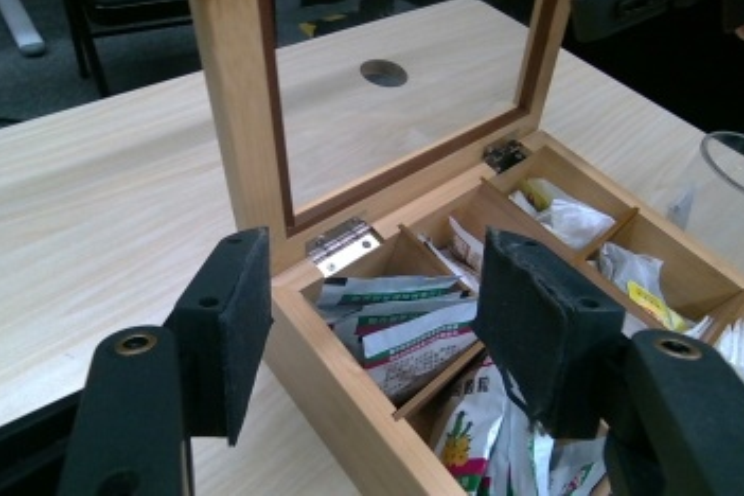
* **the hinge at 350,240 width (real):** 1.8 centimeters
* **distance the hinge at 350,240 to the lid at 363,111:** 6.3 centimeters
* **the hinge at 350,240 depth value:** 23.1 centimeters
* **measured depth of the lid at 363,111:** 22.2 centimeters
